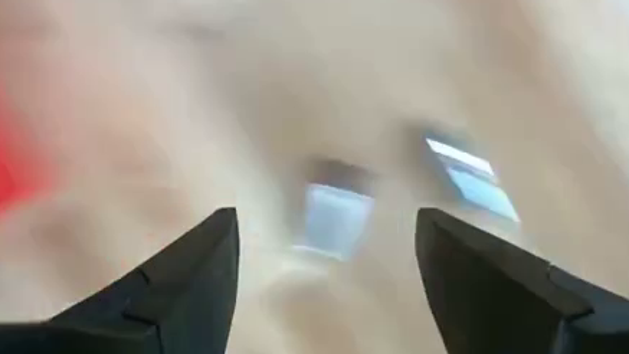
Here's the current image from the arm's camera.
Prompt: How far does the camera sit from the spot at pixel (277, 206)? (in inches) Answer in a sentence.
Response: The camera sees the spot at pixel (277, 206) at a depth of 9.8 in.

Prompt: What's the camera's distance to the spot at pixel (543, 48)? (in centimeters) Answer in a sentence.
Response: From the lens, the spot at pixel (543, 48) is about 23.0 cm away.

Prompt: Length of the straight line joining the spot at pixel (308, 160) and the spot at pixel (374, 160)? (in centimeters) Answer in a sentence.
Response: The segment joining the spot at pixel (308, 160) and the spot at pixel (374, 160) has a length of 3.4 cm.

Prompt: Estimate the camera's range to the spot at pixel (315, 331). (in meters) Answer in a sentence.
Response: Along the camera's viewing axis, the spot at pixel (315, 331) is 0.263 m out.

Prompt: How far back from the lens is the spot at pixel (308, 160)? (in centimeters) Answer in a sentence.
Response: The spot at pixel (308, 160) is at a depth of 24.4 cm.

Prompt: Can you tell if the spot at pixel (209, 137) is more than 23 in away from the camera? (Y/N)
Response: N.

